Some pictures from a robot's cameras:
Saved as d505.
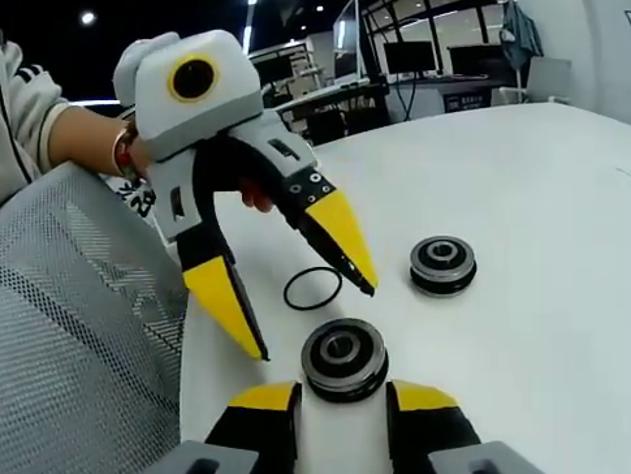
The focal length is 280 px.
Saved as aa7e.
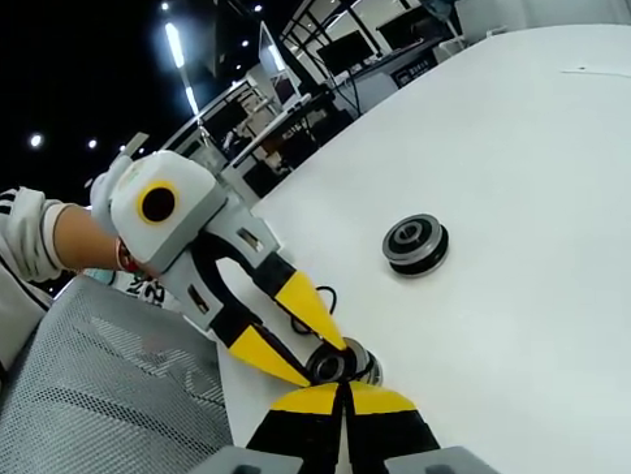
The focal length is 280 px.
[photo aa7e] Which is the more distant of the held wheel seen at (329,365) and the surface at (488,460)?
The held wheel seen at (329,365).
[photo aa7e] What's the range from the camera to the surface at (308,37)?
157.0 inches.
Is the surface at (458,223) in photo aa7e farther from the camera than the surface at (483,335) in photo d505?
Yes.
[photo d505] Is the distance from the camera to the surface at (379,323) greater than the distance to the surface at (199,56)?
Yes.
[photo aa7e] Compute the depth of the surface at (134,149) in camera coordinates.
161.3 inches.
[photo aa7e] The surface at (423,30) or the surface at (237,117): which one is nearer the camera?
The surface at (423,30).
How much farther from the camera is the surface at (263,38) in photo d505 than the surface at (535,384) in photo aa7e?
160.7 inches.
